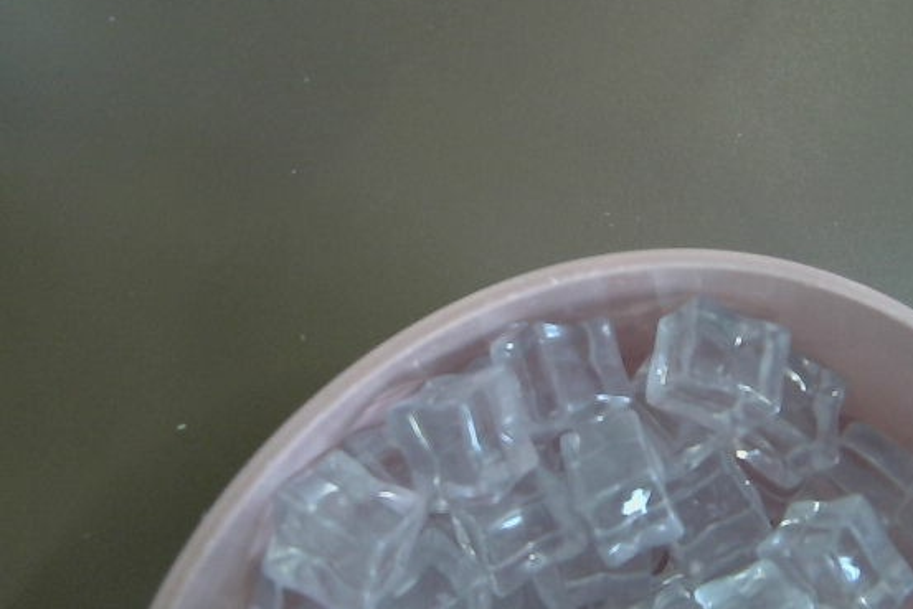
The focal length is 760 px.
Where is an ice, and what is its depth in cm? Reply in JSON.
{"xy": [834, 550], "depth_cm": 17.7}
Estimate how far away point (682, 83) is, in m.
0.254
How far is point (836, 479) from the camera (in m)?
0.184
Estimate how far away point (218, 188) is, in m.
0.220
